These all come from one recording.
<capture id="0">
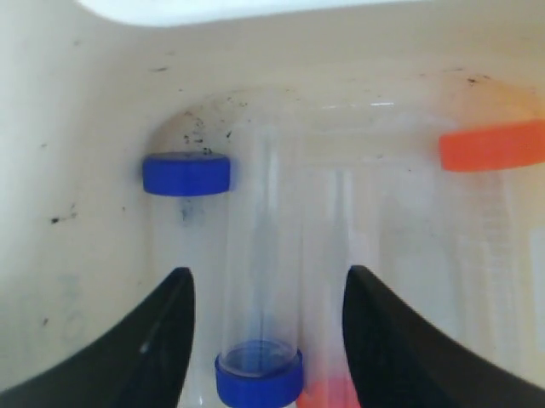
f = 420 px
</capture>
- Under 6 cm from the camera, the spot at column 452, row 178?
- nope
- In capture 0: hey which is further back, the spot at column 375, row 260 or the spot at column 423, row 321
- The spot at column 375, row 260 is more distant.
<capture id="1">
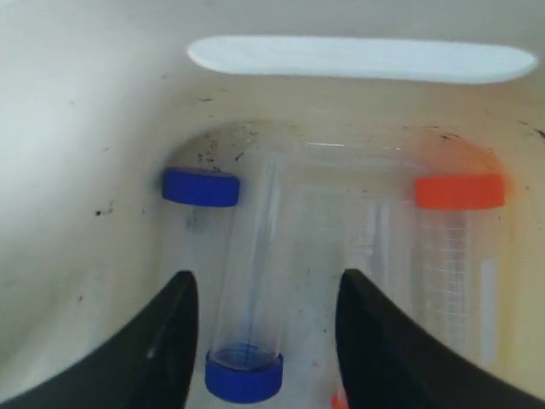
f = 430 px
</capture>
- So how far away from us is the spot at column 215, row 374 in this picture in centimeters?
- About 18.0 cm from the camera.
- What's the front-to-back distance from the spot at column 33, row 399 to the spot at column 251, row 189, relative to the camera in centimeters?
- The spot at column 251, row 189 sits 12.5 cm further back.
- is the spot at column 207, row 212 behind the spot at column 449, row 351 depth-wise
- yep
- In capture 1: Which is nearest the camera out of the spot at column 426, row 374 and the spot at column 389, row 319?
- It looks like the spot at column 426, row 374 is nearer.
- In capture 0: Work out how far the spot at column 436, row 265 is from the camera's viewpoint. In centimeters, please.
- Roughly 15.4 cm from the viewpoint.
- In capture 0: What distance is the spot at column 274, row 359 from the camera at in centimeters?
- The depth is 16.7 cm.
